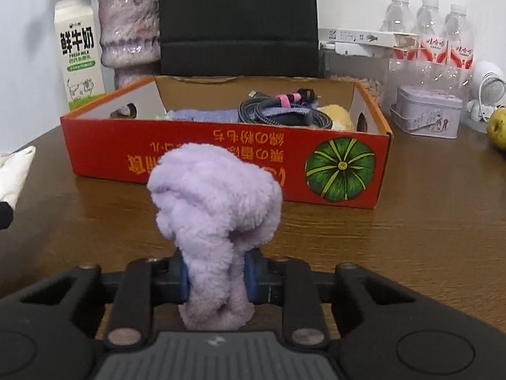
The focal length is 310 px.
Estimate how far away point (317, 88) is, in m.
0.425
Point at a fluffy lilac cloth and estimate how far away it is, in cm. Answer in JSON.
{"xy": [217, 204], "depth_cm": 10.0}
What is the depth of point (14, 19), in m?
0.635
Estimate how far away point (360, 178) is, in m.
0.237
